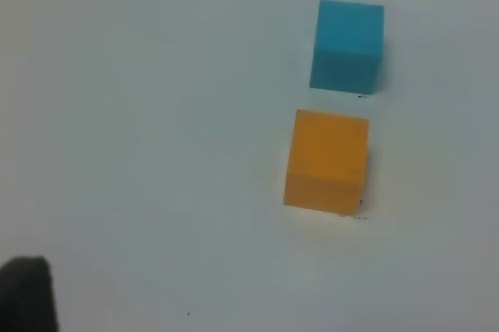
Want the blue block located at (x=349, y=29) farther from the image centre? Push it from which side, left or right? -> left
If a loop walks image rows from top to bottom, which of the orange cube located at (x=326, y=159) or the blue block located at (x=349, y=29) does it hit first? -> the blue block
